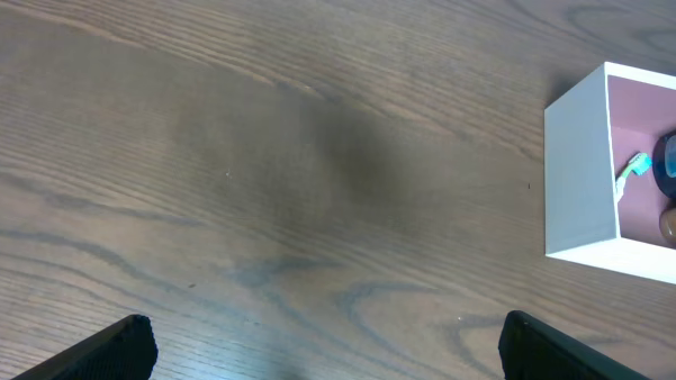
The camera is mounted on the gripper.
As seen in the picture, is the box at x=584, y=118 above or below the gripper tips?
Above.
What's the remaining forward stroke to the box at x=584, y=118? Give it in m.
About 0.307 meters.
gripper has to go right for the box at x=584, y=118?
Yes.
